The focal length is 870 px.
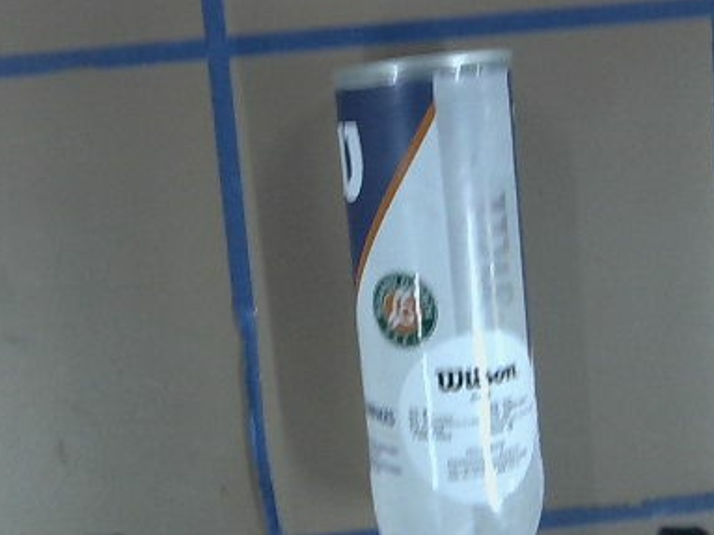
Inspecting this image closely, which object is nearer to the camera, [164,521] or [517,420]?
[517,420]

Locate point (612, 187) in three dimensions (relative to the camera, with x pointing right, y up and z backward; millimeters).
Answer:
(121, 38, -414)

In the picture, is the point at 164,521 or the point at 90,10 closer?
the point at 90,10

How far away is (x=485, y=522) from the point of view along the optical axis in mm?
360

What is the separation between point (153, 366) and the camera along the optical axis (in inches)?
16.05

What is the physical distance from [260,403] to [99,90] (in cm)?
16.4

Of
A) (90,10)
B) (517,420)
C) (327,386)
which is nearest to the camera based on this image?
(517,420)

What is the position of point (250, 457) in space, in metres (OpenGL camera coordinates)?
(-0.051, -0.091, -0.418)

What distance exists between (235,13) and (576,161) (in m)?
0.173

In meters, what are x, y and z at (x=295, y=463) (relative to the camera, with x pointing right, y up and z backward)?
(-0.030, -0.094, -0.420)

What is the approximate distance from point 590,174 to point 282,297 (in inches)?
6.16

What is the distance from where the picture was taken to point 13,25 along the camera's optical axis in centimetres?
38.1

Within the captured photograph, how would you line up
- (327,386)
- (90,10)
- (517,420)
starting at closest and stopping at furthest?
(517,420) < (90,10) < (327,386)

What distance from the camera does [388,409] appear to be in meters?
0.362

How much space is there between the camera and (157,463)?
1.358ft

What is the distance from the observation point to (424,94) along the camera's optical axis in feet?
1.101

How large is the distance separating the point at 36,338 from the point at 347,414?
15.1 centimetres

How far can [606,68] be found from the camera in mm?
406

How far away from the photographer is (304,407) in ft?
1.367

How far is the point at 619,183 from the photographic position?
0.414m

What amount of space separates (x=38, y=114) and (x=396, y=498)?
0.765ft

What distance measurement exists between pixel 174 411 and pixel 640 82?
0.269 meters

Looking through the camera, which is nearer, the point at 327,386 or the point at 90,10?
the point at 90,10
